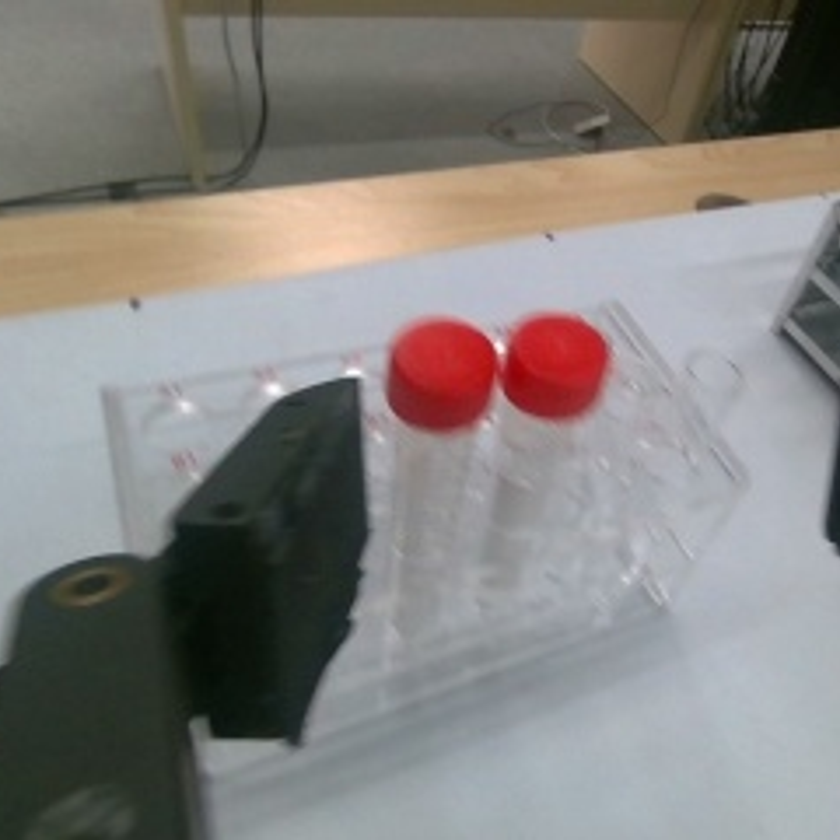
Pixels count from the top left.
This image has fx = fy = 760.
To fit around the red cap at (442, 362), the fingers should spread nineteen millimetres.
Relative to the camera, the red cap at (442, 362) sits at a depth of one hundred forty millimetres.
